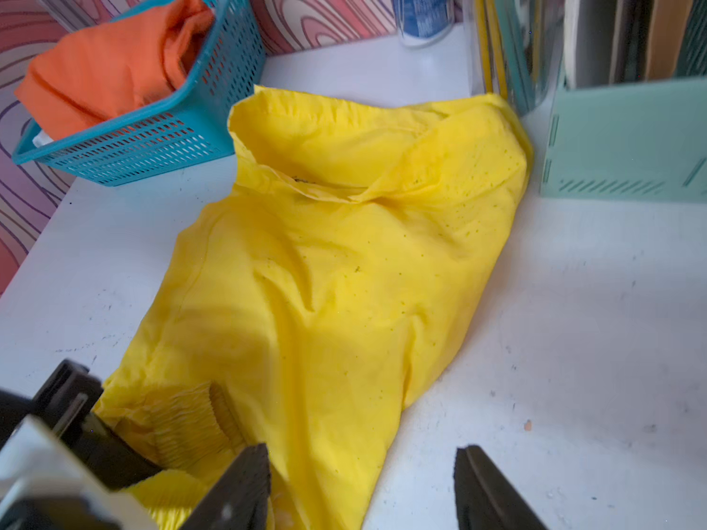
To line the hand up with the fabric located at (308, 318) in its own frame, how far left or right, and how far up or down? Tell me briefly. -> It's 5.7 cm to the left and 6.0 cm down.
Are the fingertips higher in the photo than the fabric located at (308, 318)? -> No.
